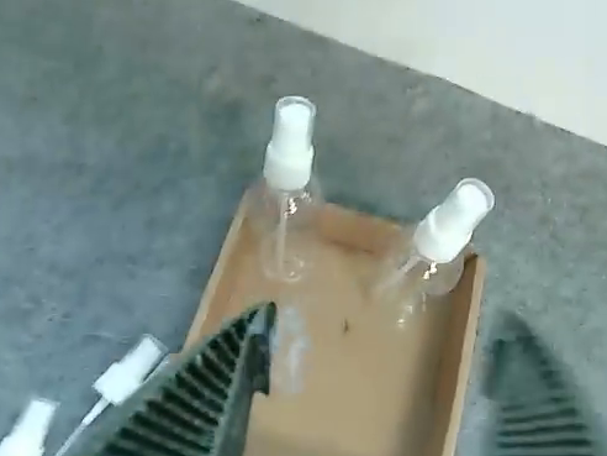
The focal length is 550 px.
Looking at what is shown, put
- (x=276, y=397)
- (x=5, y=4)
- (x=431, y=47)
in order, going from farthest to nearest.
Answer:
(x=5, y=4) → (x=431, y=47) → (x=276, y=397)

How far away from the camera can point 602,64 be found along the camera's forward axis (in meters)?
0.369

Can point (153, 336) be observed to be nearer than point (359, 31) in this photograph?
Yes

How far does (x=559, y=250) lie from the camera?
0.380 meters

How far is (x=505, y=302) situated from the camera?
0.364m

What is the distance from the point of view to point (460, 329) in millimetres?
325

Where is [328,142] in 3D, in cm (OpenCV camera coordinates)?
(1.9, -6.3, 41.1)

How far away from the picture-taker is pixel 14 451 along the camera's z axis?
31.7cm

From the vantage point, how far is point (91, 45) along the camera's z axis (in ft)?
1.446

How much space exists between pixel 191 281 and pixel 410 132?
0.633 ft

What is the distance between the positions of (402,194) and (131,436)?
33.1 centimetres

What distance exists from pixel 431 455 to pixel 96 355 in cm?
20.4

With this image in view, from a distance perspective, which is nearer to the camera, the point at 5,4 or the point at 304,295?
the point at 304,295

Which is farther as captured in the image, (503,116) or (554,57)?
(503,116)

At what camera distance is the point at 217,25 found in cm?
45.3

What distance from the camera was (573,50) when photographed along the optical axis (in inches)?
14.55

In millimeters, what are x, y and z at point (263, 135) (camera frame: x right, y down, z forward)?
(-30, -69, 412)

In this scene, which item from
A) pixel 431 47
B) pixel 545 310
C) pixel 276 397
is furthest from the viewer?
pixel 431 47

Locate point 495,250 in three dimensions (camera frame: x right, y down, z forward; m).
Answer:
(0.133, 0.015, 0.379)

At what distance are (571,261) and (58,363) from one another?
1.106 ft

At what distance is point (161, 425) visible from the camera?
0.085 metres

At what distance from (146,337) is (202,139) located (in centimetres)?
14.7

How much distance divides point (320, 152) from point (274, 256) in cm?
8.8
